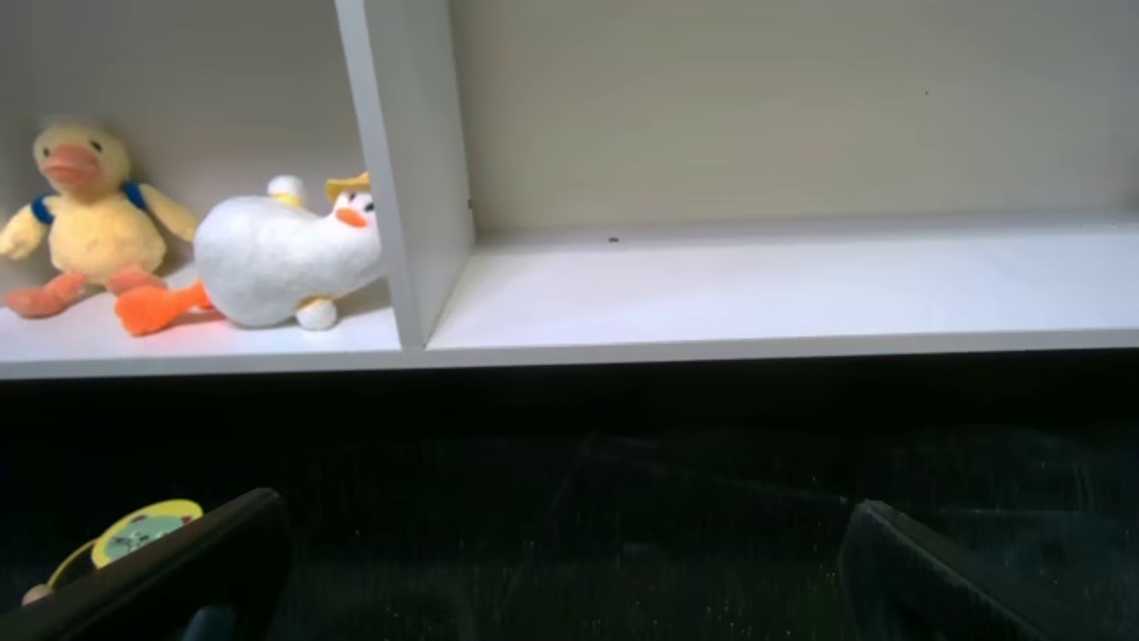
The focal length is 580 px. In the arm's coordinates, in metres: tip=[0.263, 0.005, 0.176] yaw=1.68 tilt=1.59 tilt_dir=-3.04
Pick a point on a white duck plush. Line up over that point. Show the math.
White duck plush: at (287, 259)
Spot straight below the gripper: below the image
Error right in the image ≈ -0.162 m
Error up in the image ≈ 0.229 m
Image right, in the arm's axes = (cos(yaw), sin(yaw)) = (cos(1.68), sin(1.68)) = (-0.109, 0.994)
Image up, in the arm's axes = (-sin(yaw), cos(yaw)) = (-0.994, -0.109)
Move = error right · image right + error up · image up = -0.162 · (-0.109, 0.994) + 0.229 · (-0.994, -0.109) = (-0.210, -0.186) m
New position = tip + move = (0.263, 0.005) + (-0.210, -0.186) = (0.053, -0.181) m
Length of the move = √((-0.210)² + (-0.186)²) = 0.281 m
Lined up before the move (within 0.02 m)? 0.281 ≥ 0.02, so no
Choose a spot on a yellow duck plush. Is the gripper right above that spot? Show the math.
Yellow duck plush: at (93, 221)
Spot straight below the gripper: below the image
Error right in the image ≈ -0.320 m
Error up in the image ≈ 0.294 m
Image right, in the arm's axes = (cos(yaw), sin(yaw)) = (cos(1.68), sin(1.68)) = (-0.109, 0.994)
Image up, in the arm's axes = (-sin(yaw), cos(yaw)) = (-0.994, -0.109)
Move = error right · image right + error up · image up = -0.320 · (-0.109, 0.994) + 0.294 · (-0.994, -0.109) = (-0.257, -0.350) m
New position = tip + move = (0.263, 0.005) + (-0.257, -0.350) = (0.006, -0.345) m
Length of the move = √((-0.257)² + (-0.350)²) = 0.434 m
Lined up (within 0.02 m)? 0.434 ≥ 0.02, so no
